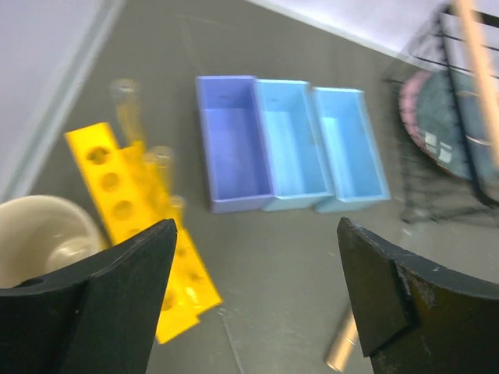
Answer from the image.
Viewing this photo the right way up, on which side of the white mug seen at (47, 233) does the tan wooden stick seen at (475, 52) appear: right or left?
Right
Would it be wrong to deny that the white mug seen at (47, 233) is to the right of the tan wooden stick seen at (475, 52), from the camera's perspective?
No
